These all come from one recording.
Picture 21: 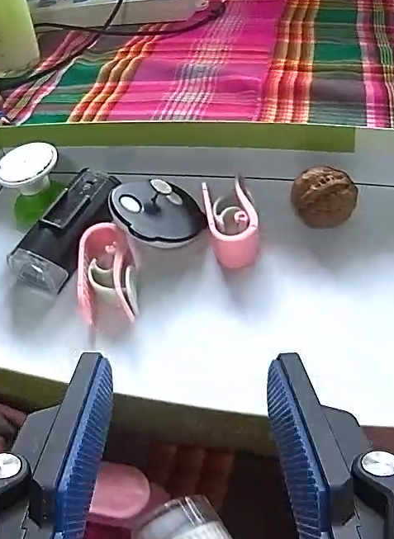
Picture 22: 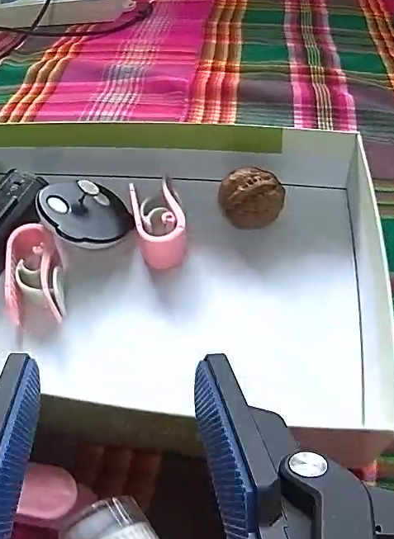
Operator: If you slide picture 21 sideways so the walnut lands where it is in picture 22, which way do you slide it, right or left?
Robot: left
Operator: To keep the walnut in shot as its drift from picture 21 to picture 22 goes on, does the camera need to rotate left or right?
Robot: left
